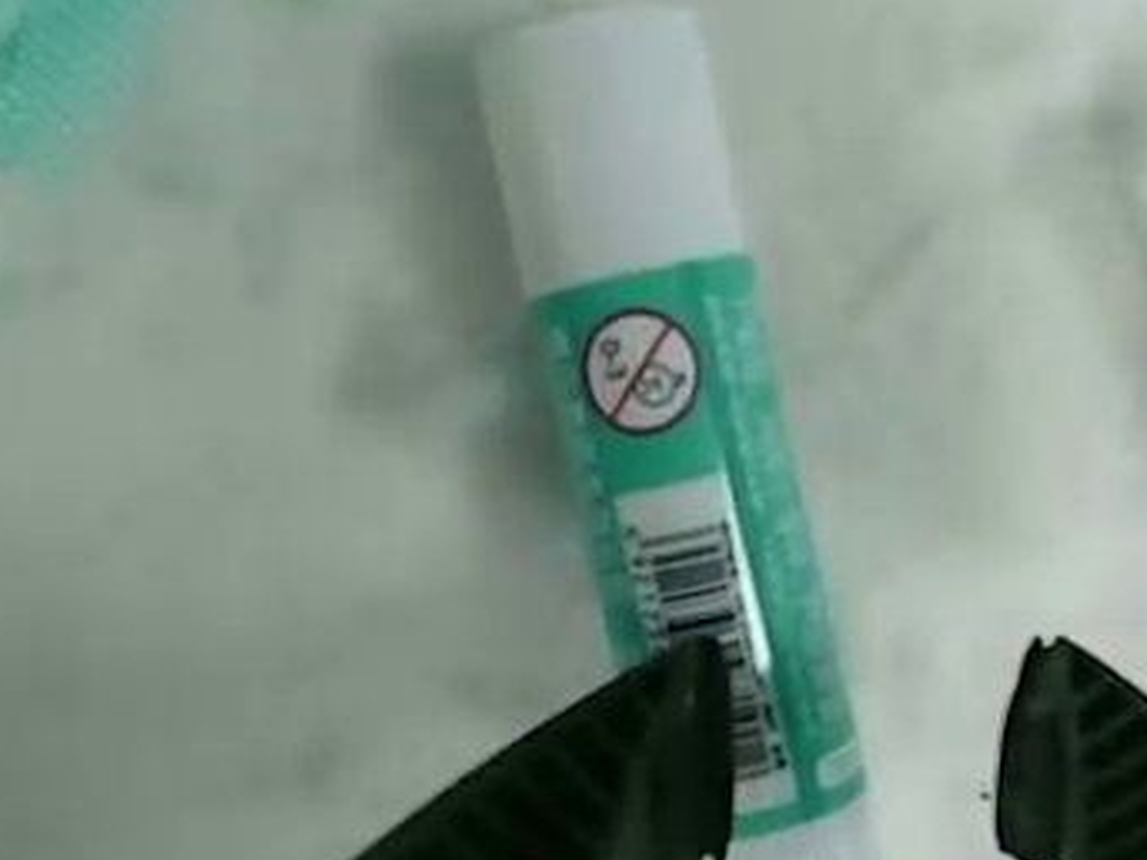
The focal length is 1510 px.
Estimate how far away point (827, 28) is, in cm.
15.3
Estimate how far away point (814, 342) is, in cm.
15.5
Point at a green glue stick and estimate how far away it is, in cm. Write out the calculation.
Pixel: (596, 98)
Edge pixels: (585, 513), (794, 465)
Span in the image = sqrt((794 - 585)^2 + (513 - 465)^2) = 214 px
Actual span ≈ 2.0 cm
Distance = focal length * actual span / span in the image = 1510 * 2.0 / 214 = 14.1 cm
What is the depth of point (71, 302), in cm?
14.9
